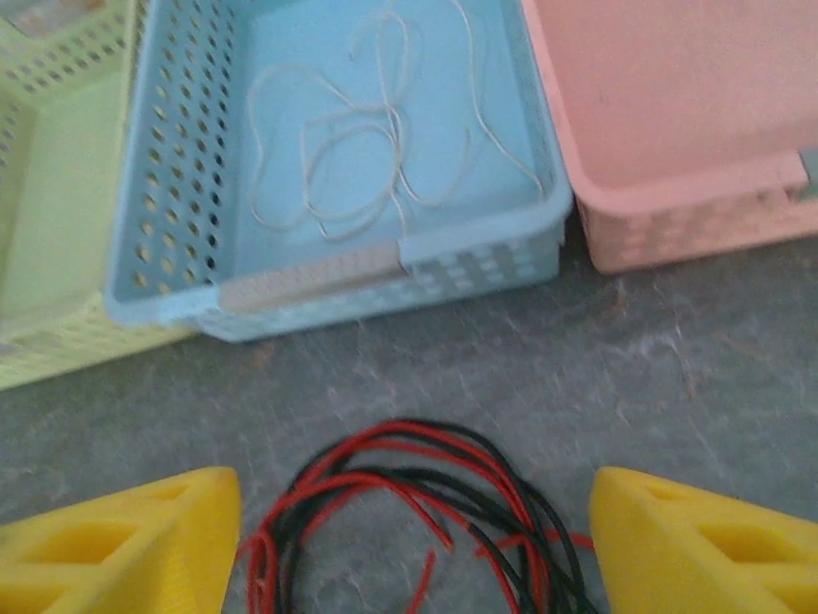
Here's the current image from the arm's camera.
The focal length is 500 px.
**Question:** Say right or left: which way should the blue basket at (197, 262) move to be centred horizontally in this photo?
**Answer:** Right

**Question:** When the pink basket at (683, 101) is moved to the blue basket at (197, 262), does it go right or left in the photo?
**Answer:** Left

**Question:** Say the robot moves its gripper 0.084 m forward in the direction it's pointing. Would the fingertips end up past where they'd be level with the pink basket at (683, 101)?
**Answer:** Nope

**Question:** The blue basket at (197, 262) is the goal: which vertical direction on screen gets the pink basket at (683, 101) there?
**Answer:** Down

